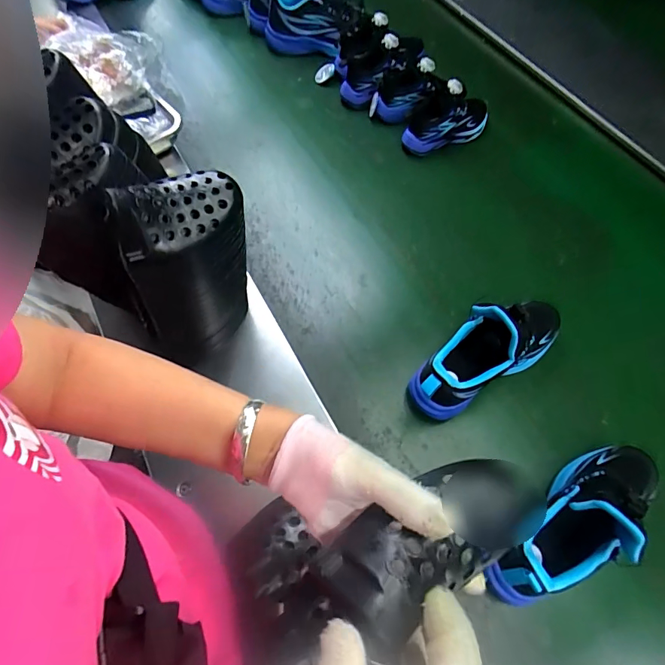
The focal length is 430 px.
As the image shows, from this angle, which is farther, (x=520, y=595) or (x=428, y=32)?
(x=428, y=32)

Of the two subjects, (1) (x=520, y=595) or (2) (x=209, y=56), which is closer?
(1) (x=520, y=595)

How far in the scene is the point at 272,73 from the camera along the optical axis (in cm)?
97.0

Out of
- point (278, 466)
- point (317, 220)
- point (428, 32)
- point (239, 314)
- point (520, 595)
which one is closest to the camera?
point (278, 466)

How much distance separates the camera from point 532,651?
481 mm

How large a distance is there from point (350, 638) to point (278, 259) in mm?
596

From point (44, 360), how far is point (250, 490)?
14.95 inches

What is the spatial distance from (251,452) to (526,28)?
1467mm

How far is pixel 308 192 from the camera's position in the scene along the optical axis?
0.82m

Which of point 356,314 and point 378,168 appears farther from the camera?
point 378,168

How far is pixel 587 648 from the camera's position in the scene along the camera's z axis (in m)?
0.48

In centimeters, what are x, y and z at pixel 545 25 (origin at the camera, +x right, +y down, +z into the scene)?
(59.3, -85.2, 119.6)

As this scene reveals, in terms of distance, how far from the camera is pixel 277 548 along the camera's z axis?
378mm

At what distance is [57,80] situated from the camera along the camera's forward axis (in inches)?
21.27

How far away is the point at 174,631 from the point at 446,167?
0.84 m

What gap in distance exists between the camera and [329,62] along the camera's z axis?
3.131 feet

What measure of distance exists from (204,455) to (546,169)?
33.64 inches

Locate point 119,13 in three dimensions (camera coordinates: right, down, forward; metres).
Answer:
(-0.522, -0.783, 1.057)

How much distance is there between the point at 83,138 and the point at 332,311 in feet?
1.30

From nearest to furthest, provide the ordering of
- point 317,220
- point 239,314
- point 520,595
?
point 520,595
point 239,314
point 317,220

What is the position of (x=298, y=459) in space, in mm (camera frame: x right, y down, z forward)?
(-23, 87, 295)

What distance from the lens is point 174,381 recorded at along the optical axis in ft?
1.07

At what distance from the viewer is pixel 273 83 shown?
3.193ft
